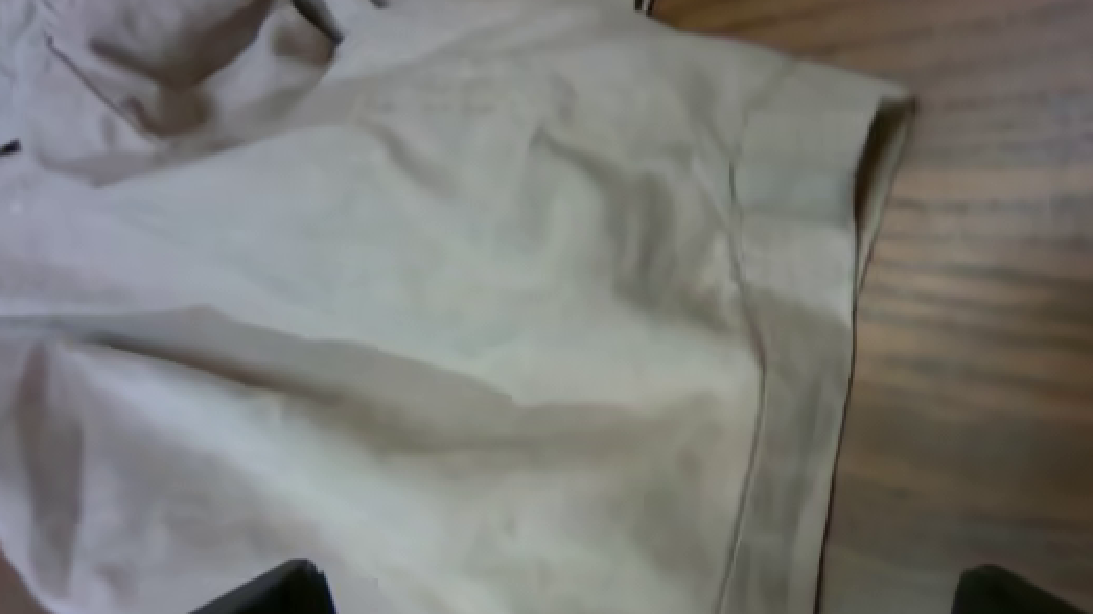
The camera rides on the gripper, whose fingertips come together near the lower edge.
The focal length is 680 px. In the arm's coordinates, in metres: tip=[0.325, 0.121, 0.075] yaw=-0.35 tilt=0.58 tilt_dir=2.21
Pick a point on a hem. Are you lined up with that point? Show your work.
Hem: pixel (793, 458)
Where the gripper would land: (809, 452)
Gap right in the image ≈ -0.004 m
Gap up in the image ≈ -0.001 m
Image right, in the arm's axes = (cos(yaw), sin(yaw)) = (cos(-0.35), sin(-0.35)) = (0.939, -0.343)
Image up, in the arm's axes = (-sin(yaw), cos(yaw)) = (0.343, 0.939)
Move = gap right * image right + gap up * image up = -0.004 * (0.939, -0.343) + (-0.001) * (0.343, 0.939) = (-0.004, 0.000) m
New position = tip + move = (0.325, 0.121) + (-0.004, 0.000) = (0.321, 0.121) m
Distance to move = sqrt((-0.004)^2 + 0.000^2) = 0.004 m
Lined up (within 0.02 m)? 0.004 < 0.02, so yes
